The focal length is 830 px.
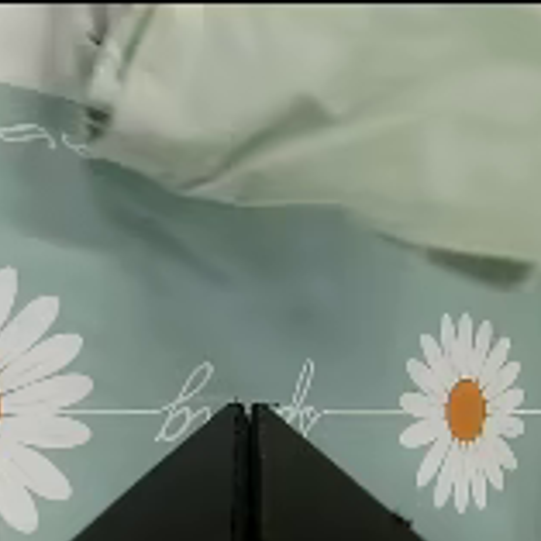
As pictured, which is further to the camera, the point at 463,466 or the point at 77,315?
the point at 463,466

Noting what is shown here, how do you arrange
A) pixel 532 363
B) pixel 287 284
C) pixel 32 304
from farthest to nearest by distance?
1. pixel 532 363
2. pixel 287 284
3. pixel 32 304

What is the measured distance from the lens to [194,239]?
1.300 feet

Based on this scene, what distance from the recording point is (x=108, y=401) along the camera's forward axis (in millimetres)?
358

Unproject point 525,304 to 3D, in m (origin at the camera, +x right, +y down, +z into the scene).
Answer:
(0.172, 0.023, 0.562)

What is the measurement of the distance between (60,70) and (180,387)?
15.1cm

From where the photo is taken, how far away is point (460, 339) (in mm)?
514

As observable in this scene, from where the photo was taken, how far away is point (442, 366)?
0.501 meters

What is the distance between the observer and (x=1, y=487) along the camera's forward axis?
1.065 feet

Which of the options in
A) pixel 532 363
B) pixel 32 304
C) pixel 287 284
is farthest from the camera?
pixel 532 363

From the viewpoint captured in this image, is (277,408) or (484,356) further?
(484,356)

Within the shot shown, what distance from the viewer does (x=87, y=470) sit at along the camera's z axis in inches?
13.72

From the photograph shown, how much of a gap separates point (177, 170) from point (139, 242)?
0.132ft

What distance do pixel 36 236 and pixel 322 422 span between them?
180 millimetres

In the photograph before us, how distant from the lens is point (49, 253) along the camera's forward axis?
0.349 m

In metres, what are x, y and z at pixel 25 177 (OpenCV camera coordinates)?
(-0.102, -0.039, 0.346)

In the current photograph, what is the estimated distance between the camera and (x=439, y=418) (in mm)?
494

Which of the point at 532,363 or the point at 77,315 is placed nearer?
the point at 77,315

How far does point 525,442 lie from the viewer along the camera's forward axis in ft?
1.793

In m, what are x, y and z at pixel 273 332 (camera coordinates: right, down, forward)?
(0.002, 0.032, 0.421)

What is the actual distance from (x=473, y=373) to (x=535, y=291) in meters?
0.091

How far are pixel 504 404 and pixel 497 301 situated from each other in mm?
67

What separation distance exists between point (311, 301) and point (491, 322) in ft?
0.509
